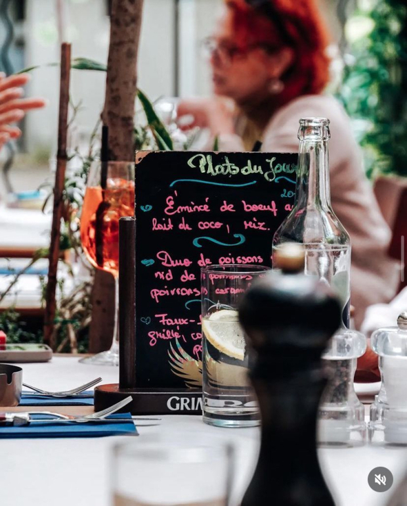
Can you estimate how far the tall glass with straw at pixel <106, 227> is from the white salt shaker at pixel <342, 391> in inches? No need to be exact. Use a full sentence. The Euclidean distance from the white salt shaker at pixel <342, 391> to the tall glass with straw at pixel <106, 227> measures 20 inches.
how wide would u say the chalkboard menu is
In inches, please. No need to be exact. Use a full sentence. The real-world width of the chalkboard menu is close to 5 inches.
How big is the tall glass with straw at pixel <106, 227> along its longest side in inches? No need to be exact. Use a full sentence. At full length, the tall glass with straw at pixel <106, 227> measures close to 11 inches.
